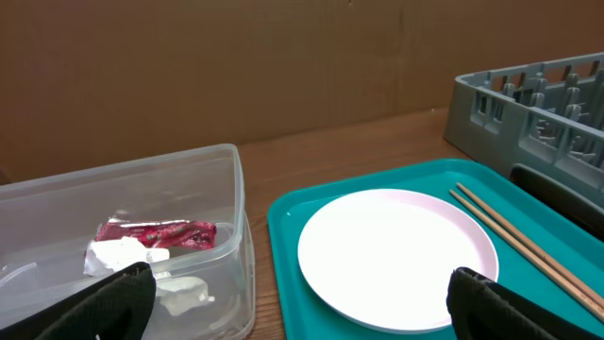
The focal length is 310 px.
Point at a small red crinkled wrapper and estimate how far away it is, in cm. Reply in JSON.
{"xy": [179, 232], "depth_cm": 32.9}
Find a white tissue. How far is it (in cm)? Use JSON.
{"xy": [114, 254], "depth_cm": 28.5}
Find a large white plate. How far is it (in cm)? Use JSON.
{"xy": [389, 239], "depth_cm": 33.2}
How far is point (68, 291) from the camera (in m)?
0.187
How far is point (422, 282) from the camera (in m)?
0.280
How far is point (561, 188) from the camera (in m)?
0.331
